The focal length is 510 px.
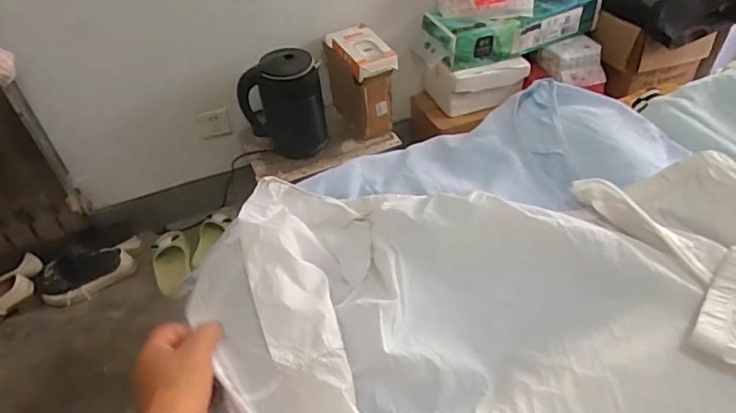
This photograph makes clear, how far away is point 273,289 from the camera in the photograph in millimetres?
425

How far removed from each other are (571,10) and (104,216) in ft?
4.688

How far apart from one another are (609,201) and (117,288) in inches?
52.39

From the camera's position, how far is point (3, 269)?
4.404 feet

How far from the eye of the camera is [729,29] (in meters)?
1.543

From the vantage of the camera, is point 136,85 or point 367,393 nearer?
point 367,393

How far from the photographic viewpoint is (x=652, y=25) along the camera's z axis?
1.416 m

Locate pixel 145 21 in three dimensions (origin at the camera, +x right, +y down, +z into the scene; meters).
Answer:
(-0.568, -0.472, 1.310)

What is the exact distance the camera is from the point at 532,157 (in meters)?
0.559

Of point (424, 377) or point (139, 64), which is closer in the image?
point (424, 377)

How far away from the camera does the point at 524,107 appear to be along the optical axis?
61.1 centimetres

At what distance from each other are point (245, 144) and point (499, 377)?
1.204 metres

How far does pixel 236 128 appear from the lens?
143.5 cm

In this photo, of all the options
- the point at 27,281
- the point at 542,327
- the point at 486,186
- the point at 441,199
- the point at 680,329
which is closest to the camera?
the point at 680,329

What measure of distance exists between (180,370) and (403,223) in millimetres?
220

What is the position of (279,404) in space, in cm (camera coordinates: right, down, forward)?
(-6.5, 14.5, 37.5)

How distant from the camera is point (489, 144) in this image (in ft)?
1.908

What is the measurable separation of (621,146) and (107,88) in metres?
1.324

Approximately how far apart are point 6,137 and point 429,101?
1.107m

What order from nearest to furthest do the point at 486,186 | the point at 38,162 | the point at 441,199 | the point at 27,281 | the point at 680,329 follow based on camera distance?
1. the point at 680,329
2. the point at 441,199
3. the point at 486,186
4. the point at 38,162
5. the point at 27,281

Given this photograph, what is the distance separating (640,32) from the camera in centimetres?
144.7

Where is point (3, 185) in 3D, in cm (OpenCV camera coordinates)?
(-83.6, -4.8, 117.6)

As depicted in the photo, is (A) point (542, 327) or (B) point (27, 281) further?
(B) point (27, 281)
